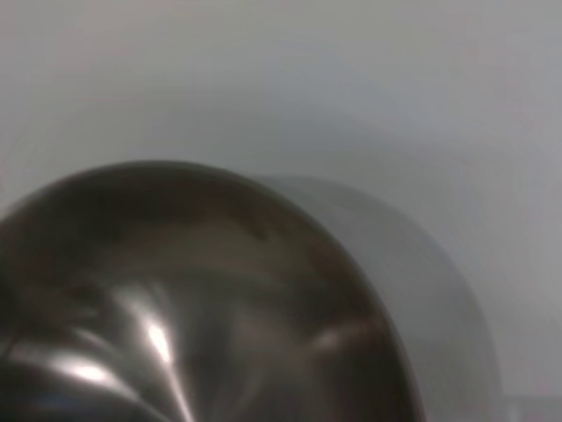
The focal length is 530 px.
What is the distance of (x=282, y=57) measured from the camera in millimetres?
287

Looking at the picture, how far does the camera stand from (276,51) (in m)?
0.288

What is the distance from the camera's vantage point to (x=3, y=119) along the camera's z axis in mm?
320

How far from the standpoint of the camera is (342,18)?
0.280 meters

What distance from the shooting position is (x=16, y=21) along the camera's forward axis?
33.0 cm

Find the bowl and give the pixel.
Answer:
(176,300)

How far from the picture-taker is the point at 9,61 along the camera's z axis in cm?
32.7

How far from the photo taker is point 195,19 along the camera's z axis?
0.986ft

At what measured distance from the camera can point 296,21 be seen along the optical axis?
28.8 centimetres
